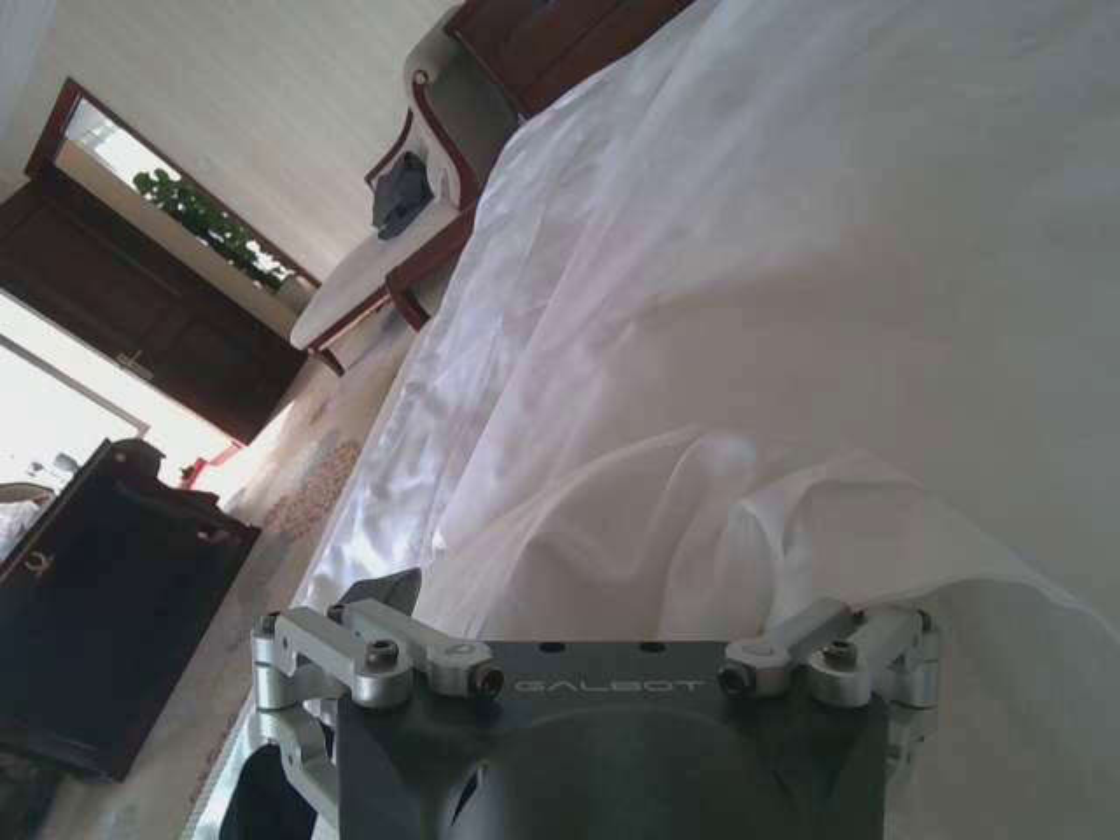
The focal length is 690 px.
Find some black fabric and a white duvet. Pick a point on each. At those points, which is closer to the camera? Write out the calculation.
Black fabric: at (403, 193), depth ~ 333.0 cm
White duvet: at (767, 350), depth ~ 33.3 cm
Compare the depths: 33.3 < 333.0
Answer: white duvet
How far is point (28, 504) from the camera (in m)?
3.905
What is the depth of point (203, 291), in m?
4.862
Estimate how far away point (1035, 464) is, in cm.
21.9
